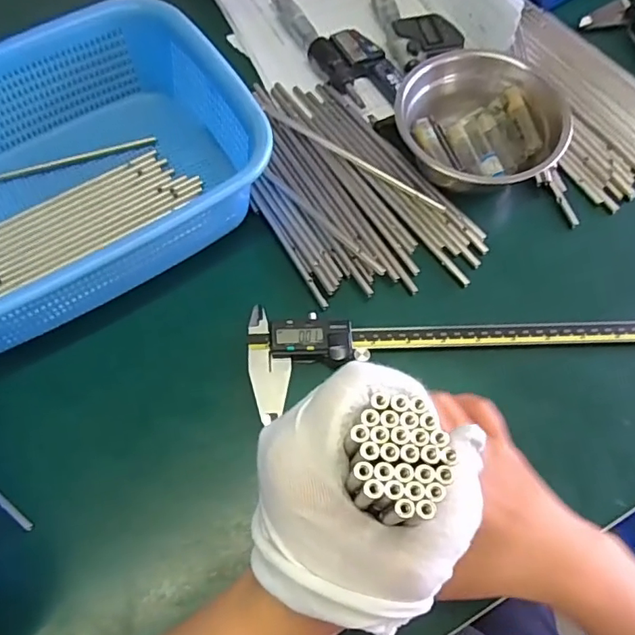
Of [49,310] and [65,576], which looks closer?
[65,576]

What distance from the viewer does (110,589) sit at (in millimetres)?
325

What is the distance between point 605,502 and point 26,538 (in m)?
0.384

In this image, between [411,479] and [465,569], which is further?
[465,569]

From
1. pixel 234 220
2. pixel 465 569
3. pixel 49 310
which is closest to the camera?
pixel 465 569

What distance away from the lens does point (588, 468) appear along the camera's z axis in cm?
36.1

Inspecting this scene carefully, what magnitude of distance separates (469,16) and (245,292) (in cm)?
31.8

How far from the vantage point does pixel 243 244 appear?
43.3 cm

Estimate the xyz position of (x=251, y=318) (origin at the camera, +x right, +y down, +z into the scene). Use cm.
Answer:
(-5.1, 0.3, 39.4)

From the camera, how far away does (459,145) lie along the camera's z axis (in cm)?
45.7

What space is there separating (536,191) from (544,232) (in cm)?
3.8

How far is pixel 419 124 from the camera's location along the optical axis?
46.1 cm

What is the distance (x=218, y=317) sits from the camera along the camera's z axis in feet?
1.306

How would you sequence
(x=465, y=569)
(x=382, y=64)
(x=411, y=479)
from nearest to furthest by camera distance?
(x=411, y=479), (x=465, y=569), (x=382, y=64)

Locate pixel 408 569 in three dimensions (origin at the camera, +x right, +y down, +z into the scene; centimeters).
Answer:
(2.9, 8.3, 16.3)

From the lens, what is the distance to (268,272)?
0.416 m

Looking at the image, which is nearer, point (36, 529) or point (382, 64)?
point (36, 529)

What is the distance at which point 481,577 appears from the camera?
0.255 m

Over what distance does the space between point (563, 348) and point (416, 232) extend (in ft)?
0.461

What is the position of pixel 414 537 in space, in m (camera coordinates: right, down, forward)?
(0.032, 0.073, 0.165)

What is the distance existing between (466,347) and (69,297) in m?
0.291

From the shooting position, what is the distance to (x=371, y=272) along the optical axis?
16.39 inches

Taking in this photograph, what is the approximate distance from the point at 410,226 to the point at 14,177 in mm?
323
